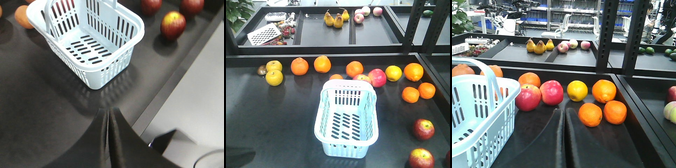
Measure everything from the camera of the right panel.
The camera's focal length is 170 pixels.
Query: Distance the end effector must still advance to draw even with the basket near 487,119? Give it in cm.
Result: Still 15.9 cm.
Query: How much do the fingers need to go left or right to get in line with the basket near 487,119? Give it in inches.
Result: It's 5.2 in to the left.
